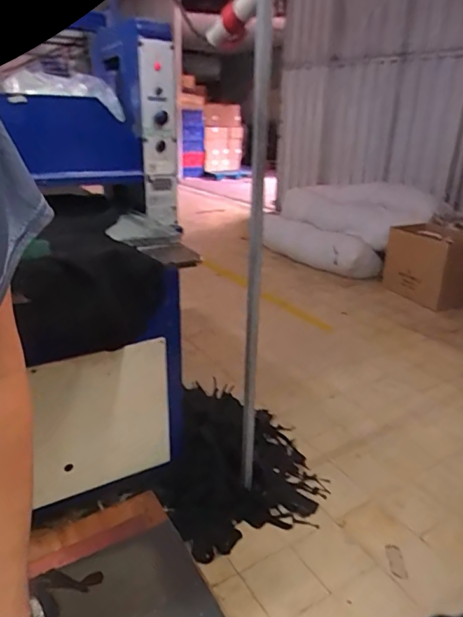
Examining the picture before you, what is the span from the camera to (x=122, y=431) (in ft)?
5.28

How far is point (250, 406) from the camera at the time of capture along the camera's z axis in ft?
5.54

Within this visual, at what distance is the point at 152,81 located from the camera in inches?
50.89

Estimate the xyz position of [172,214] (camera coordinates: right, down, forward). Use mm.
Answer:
(-183, -291, 1438)

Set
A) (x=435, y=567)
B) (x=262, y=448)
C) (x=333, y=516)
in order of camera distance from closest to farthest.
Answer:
(x=435, y=567), (x=333, y=516), (x=262, y=448)

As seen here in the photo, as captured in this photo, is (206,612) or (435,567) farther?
(435,567)

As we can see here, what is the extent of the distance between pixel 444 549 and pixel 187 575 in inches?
35.66

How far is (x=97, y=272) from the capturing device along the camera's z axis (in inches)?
35.46

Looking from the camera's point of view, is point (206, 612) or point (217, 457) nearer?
point (206, 612)

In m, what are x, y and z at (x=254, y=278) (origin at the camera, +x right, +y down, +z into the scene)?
(0.070, -0.092, 1.453)

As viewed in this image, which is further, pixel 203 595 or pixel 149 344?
pixel 149 344

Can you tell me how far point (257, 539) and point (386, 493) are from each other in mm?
572

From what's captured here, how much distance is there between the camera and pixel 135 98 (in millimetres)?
1322

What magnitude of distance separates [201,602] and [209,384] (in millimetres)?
1770

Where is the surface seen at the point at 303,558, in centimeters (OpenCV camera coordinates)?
(23.5, 81.6, 152.1)

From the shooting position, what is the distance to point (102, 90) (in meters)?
1.38

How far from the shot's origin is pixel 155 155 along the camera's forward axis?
4.384 ft

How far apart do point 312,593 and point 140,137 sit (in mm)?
1445

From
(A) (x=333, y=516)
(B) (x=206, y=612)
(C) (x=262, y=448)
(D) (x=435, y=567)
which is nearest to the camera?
(B) (x=206, y=612)

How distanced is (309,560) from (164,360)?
80.0 cm

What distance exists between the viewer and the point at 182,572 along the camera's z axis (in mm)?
1292

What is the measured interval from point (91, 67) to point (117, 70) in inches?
11.51

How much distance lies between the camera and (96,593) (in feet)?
4.04
